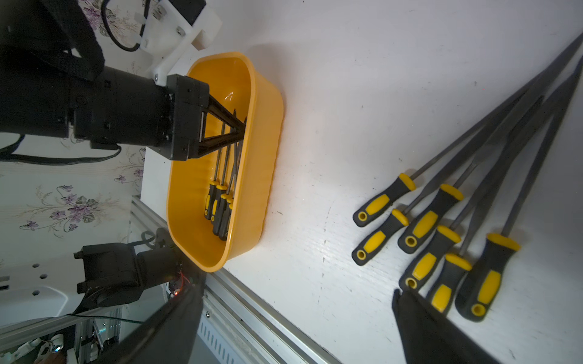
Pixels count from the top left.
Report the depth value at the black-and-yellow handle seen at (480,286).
14.3 centimetres
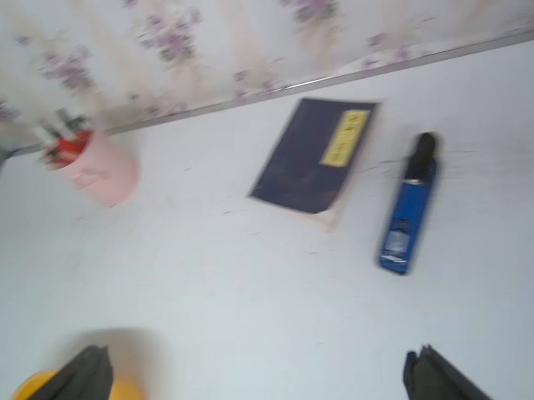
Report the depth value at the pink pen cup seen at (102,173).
48.9 centimetres
